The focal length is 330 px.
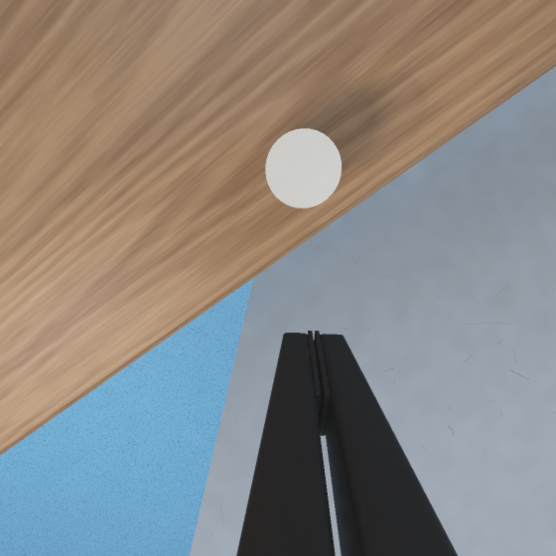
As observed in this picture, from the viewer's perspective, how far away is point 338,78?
0.079 metres

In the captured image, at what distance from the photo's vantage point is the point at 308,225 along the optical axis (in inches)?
3.66

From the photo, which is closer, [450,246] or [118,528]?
[450,246]

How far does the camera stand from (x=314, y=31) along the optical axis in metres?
0.075

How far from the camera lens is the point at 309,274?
0.590m

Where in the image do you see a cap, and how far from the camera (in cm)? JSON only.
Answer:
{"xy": [303, 168], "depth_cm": 7.2}

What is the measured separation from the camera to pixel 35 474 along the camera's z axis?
1.535 m

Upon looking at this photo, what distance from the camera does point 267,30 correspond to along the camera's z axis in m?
0.075

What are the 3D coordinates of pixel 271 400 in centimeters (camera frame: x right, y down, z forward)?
(-0.1, 2.4, 6.5)

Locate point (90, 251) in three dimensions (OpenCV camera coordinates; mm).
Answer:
(-56, -8, 97)

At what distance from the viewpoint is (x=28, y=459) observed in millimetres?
1496

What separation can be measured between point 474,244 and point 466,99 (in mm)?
320

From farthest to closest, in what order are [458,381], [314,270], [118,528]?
1. [118,528]
2. [314,270]
3. [458,381]

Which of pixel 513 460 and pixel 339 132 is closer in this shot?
pixel 339 132

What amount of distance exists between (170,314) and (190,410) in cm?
140.6

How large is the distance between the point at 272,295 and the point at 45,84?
554mm

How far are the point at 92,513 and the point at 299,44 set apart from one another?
2.204m

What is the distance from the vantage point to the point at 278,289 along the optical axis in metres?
0.632
